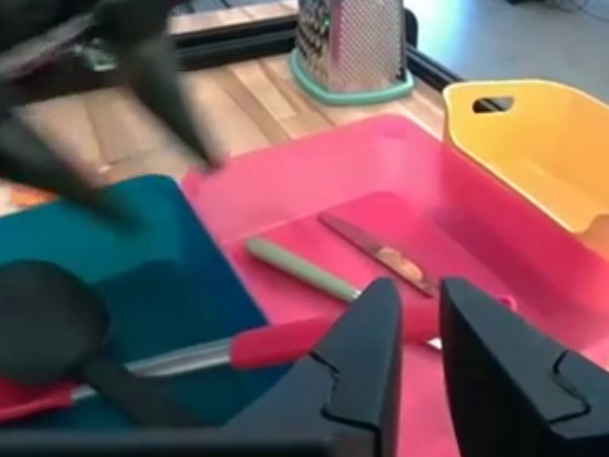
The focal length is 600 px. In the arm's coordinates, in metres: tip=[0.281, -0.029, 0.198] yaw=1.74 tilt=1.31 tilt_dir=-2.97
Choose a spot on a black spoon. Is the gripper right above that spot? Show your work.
Black spoon: at (32, 317)
Spot straight below the gripper: below the picture
Error right in the picture: about -0.203 m
Error up in the picture: about 0.149 m
Picture right, in the arm's axes = (cos(yaw), sin(yaw)) = (cos(1.74), sin(1.74)) = (-0.168, 0.986)
Picture up, in the arm's axes = (-sin(yaw), cos(yaw)) = (-0.986, -0.168)
Move = error right * picture right + error up * picture up = -0.203 * (-0.168, 0.986) + 0.149 * (-0.986, -0.168) = (-0.113, -0.225) m
New position = tip + move = (0.281, -0.029) + (-0.113, -0.225) = (0.168, -0.254) m
Length of the move = sqrt((-0.113)^2 + (-0.225)^2) = 0.252 m
Lined up (within 0.02 m)? 0.252 >= 0.02, so no
